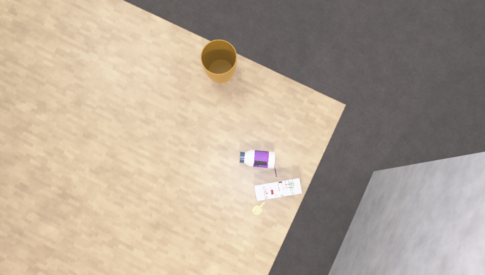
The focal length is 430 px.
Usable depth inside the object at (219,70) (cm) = 13 centimeters
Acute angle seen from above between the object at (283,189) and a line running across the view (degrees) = 10°
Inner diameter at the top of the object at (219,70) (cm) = 9 centimeters
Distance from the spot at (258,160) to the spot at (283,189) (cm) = 10 centimeters
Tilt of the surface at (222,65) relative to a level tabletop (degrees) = 0°
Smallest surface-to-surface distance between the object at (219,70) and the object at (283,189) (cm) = 29 centimeters
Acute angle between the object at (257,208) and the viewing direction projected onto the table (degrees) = 42°
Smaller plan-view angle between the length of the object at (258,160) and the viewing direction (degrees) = 88°
